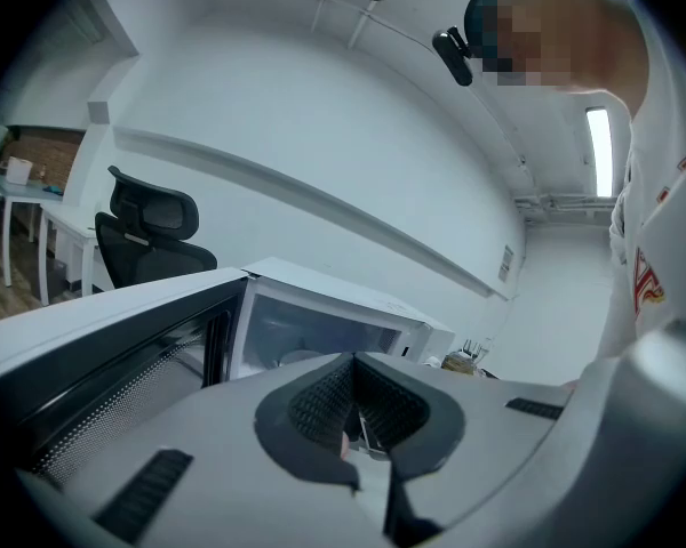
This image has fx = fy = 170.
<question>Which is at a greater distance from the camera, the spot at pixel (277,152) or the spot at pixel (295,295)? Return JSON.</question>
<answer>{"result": "spot at pixel (277,152)"}</answer>
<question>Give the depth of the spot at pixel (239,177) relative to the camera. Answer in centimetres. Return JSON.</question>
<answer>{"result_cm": 108.9}</answer>
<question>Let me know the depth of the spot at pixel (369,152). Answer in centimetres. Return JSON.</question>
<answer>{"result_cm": 120.2}</answer>
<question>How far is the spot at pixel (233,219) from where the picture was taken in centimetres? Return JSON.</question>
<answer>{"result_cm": 114.0}</answer>
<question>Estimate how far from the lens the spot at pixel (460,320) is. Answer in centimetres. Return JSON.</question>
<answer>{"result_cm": 205.4}</answer>
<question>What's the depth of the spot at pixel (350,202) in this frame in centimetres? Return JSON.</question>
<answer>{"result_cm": 123.2}</answer>
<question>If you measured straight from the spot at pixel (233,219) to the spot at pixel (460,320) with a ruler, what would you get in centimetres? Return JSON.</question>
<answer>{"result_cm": 279.9}</answer>
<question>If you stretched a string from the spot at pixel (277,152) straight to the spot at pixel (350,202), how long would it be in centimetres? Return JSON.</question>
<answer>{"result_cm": 64.1}</answer>
